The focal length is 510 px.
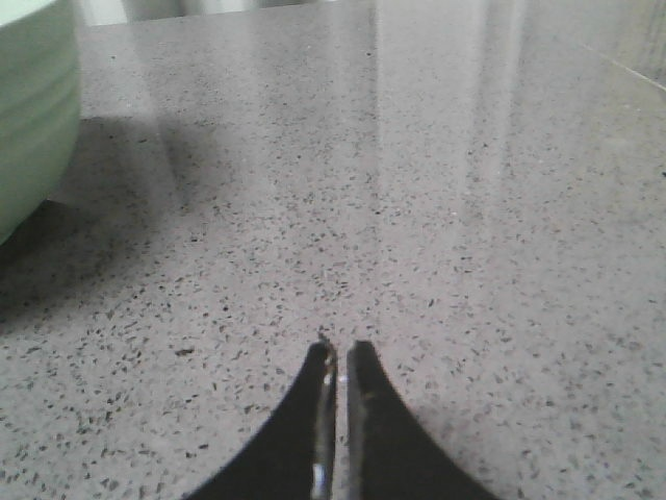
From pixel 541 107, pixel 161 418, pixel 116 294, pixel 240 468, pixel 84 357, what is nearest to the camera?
pixel 240 468

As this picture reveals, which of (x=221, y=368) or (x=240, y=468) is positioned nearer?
(x=240, y=468)

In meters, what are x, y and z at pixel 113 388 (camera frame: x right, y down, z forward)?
(-0.071, 0.047, 0.164)

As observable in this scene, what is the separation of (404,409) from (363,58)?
0.375 metres

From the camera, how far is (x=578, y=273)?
195 millimetres

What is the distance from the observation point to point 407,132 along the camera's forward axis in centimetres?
30.3

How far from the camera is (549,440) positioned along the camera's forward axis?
14.2cm

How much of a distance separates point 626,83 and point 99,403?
356mm

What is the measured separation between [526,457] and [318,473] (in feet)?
0.298

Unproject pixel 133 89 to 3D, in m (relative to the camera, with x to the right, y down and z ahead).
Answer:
(-0.154, -0.113, 0.388)

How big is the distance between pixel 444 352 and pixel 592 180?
0.135 metres

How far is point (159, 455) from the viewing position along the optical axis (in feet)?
0.474

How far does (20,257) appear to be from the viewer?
224 mm

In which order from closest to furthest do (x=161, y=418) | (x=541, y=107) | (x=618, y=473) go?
(x=618, y=473)
(x=161, y=418)
(x=541, y=107)

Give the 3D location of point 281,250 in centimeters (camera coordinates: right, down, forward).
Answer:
(-2.4, 0.5, 21.8)

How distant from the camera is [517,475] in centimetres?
13.4

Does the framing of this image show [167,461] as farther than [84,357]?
No

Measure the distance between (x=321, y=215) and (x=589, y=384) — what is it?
0.428 feet

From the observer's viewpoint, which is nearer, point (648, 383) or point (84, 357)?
point (648, 383)

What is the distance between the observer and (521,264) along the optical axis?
0.662ft

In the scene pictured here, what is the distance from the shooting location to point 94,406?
0.520 ft

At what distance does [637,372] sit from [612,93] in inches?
9.26

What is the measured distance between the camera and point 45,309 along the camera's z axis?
19.6cm
